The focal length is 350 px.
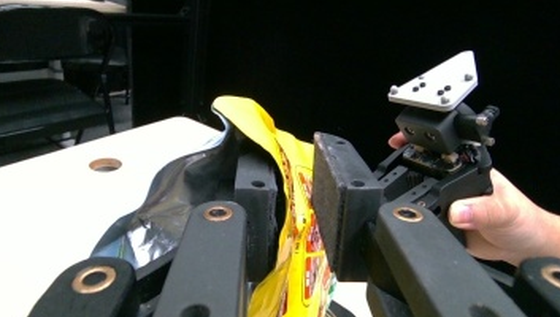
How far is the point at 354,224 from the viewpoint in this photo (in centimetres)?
8.3

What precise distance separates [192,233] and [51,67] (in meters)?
1.80

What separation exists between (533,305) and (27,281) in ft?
1.34

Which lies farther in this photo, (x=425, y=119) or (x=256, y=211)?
(x=425, y=119)

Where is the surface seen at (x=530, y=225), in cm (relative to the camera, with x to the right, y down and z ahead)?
(19.6, 5.3, 27.3)

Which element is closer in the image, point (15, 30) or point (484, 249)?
point (484, 249)

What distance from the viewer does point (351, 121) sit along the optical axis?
1.12 m

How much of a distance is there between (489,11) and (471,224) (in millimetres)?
801

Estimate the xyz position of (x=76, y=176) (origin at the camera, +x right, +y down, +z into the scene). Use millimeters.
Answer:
(-300, 27, 497)

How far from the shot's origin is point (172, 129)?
0.70m

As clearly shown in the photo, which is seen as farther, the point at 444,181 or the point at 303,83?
the point at 303,83

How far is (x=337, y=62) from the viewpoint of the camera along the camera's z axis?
1.10m

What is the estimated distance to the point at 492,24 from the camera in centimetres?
84.0

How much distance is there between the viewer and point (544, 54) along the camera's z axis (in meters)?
0.80

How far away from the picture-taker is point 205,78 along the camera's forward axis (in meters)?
1.48

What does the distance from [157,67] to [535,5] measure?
1.38 metres

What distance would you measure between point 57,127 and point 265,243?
125.4 centimetres

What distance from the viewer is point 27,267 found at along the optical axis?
0.34m

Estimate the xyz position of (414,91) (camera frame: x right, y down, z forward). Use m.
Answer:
(0.099, -0.050, 0.257)

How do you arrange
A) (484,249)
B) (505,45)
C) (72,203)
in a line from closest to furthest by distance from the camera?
1. (484,249)
2. (72,203)
3. (505,45)

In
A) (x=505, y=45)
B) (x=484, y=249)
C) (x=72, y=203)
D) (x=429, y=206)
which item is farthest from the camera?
(x=505, y=45)

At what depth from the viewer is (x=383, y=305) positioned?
2.81 inches

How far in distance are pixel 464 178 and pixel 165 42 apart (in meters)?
1.52
